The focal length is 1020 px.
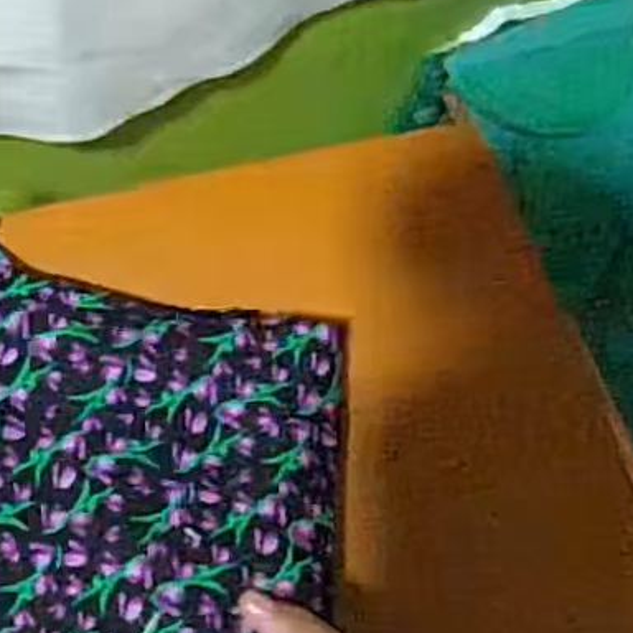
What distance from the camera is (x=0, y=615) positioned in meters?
0.40

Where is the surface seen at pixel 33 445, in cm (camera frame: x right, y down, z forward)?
(-12.2, 5.6, 42.6)

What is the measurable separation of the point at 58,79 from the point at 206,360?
0.642 feet

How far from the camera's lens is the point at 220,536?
0.42 metres

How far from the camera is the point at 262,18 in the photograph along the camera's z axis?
64.1cm

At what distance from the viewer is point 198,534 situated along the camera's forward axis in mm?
417

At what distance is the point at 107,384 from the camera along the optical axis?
439mm

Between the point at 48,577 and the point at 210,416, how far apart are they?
0.10 m

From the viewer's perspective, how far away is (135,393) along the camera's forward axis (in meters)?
0.44

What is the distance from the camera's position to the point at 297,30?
686mm

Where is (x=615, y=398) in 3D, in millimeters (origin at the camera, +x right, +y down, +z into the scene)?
(193, 55, 680)

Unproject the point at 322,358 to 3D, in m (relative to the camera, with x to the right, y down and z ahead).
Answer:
(0.002, 0.020, 0.465)

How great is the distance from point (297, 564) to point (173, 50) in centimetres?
32.3

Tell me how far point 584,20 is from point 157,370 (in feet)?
1.39

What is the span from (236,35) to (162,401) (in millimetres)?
280

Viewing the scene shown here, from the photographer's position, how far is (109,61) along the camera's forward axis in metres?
0.56

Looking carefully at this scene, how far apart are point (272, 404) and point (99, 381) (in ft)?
0.25

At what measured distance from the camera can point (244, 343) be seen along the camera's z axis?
1.500 ft
